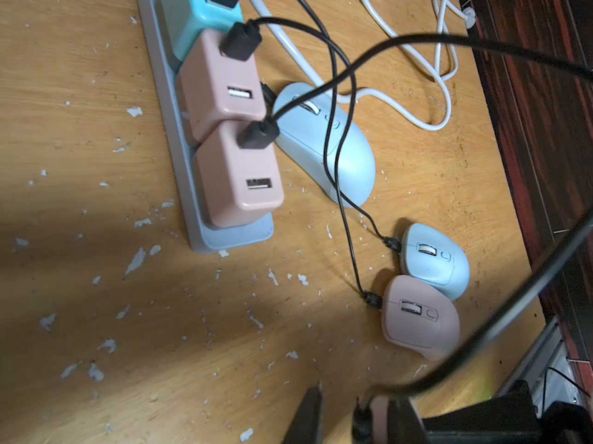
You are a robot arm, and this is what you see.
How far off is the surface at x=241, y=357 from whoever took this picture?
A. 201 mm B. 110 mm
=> A
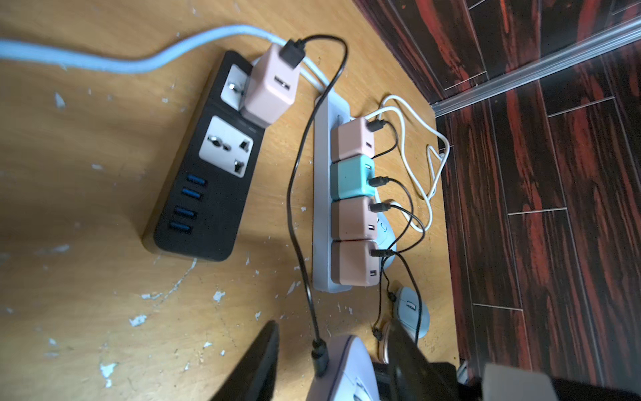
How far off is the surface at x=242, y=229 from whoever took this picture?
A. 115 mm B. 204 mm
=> B
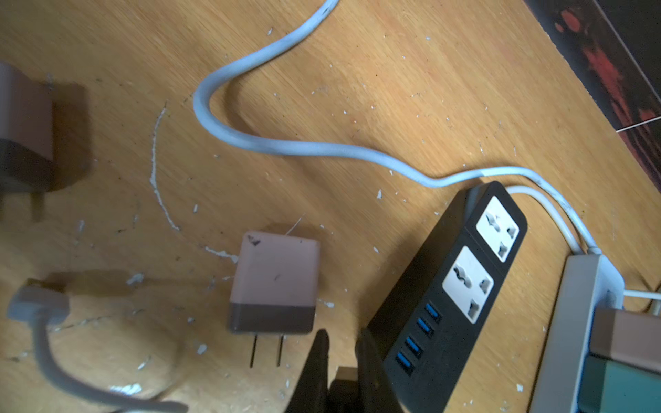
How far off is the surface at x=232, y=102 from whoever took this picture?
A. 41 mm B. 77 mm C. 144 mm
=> C
